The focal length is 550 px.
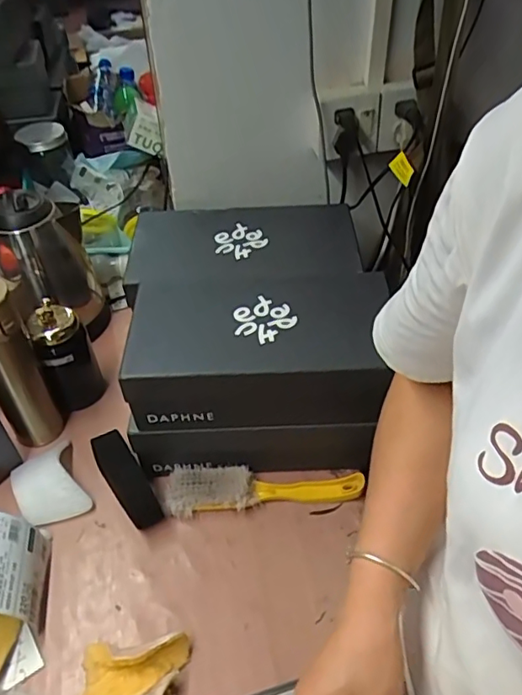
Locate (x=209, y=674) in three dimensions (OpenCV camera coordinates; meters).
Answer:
(-0.050, 0.318, 0.539)

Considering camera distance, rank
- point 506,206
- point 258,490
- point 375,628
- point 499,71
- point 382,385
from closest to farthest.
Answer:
point 506,206
point 375,628
point 382,385
point 258,490
point 499,71

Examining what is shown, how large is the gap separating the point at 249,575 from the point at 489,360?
1.374 ft

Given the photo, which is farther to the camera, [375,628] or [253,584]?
[253,584]

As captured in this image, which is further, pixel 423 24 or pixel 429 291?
pixel 423 24

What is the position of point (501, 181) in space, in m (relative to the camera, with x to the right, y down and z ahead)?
(0.111, -0.077, 0.256)

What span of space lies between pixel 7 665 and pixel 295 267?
0.524m

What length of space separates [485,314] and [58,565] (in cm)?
54.5

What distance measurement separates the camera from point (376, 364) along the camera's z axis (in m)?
0.560

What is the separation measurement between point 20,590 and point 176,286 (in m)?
0.366

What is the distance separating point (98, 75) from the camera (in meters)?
1.300

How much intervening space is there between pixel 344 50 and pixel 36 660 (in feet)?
2.602

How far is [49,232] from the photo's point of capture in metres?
0.767

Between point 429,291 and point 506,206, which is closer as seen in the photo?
point 506,206

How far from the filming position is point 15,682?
0.535m

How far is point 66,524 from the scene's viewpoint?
64.7 centimetres

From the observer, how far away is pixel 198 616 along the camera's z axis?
57.2 cm

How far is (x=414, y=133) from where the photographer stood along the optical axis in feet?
2.445

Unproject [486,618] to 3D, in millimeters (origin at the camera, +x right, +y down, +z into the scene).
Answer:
(121, 146, 297)

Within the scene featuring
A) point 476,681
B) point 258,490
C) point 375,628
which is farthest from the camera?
point 258,490

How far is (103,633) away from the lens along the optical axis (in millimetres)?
571

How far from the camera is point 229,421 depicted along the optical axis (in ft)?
2.039

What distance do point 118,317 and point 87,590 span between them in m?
0.441
